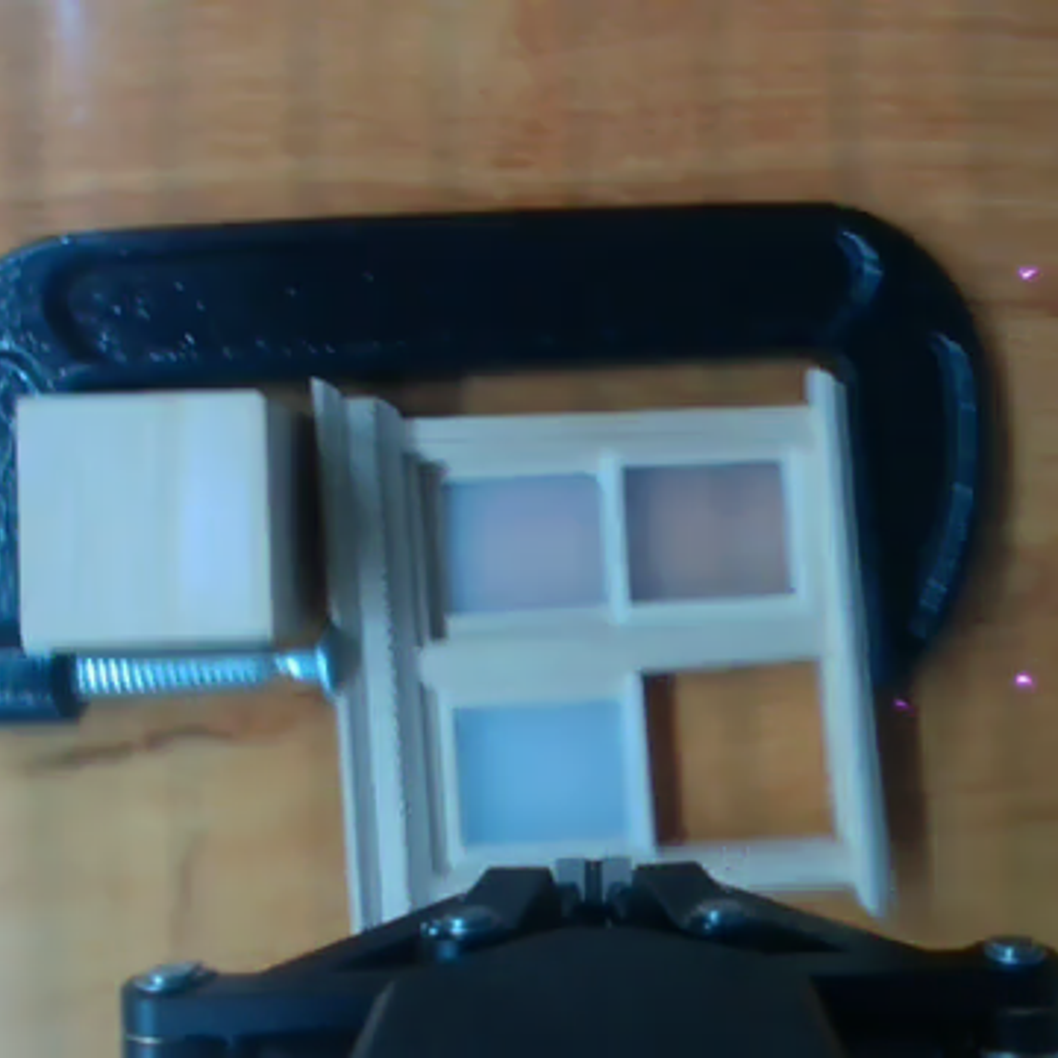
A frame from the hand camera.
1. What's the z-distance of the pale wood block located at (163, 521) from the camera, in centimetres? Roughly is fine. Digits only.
33
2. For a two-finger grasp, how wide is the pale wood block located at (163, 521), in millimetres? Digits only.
74
